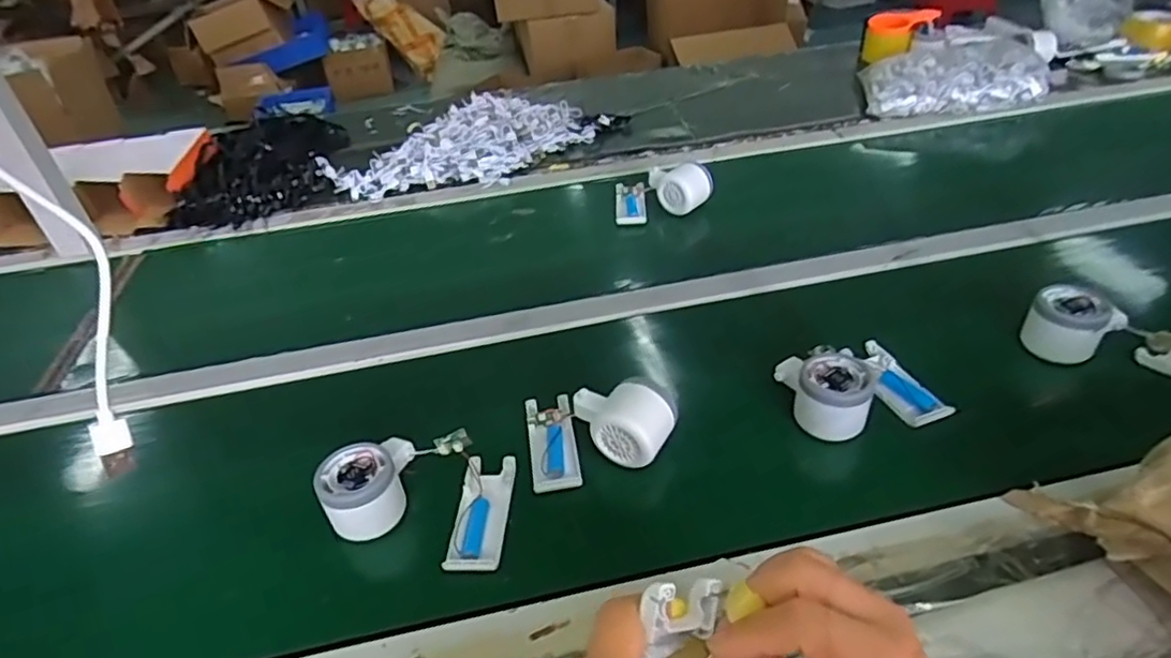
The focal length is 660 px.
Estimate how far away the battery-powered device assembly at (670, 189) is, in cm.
88.8
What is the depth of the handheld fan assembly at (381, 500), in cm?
51.4
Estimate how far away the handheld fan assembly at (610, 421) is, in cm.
55.8
